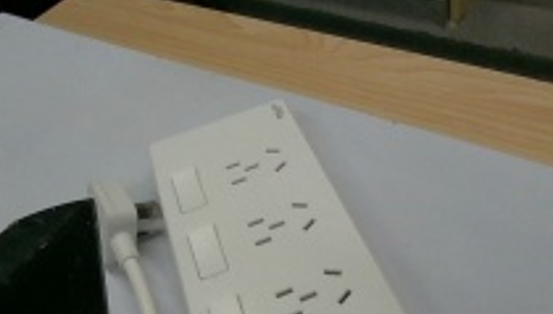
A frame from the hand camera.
(1) Tell me the distance between the camera and the power strip at (280, 288).
Solution: I'd say 9.9 in.
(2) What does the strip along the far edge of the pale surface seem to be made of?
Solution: It seems to be made of wood or a wood-look material.
(3) Which one is farther, camera-wise: the plug at (114, 207) or pixel (356, 267)?
Solution: The plug at (114, 207) is farther.
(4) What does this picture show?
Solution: A white power strip with switches and sockets lies on a pale surface, with a white plug beside it and a dark object at the lower left edge.
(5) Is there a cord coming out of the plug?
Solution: Yes, a white one.
